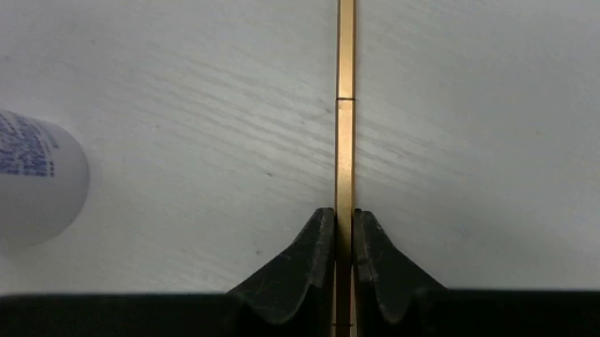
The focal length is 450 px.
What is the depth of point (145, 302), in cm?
3.4
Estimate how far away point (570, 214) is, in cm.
15.0
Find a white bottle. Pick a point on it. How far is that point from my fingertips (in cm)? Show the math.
Where the fingertips would meet: at (343, 221), depth ≈ 14.9 cm
White bottle: at (34, 175), depth ≈ 12.8 cm
Ahead = object depth − fingertip depth = 12.8 − 14.9 = -2.1 cm
Right of the fingertips ≈ -8.8 cm
Down from the fingertips ≈ -1.6 cm
Total distance = √(ahead² + right² + down²) = √((-2.1)² + (-8.8)² + (-1.6)²) = 9.2 cm
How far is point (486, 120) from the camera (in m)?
0.154
